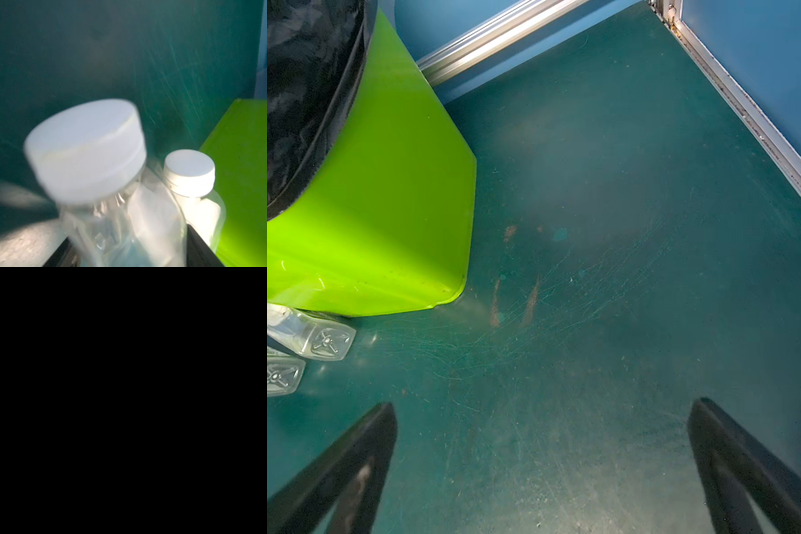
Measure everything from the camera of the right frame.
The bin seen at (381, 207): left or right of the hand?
From what I can see, left.

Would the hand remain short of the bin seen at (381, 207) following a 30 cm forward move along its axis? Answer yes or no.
No.

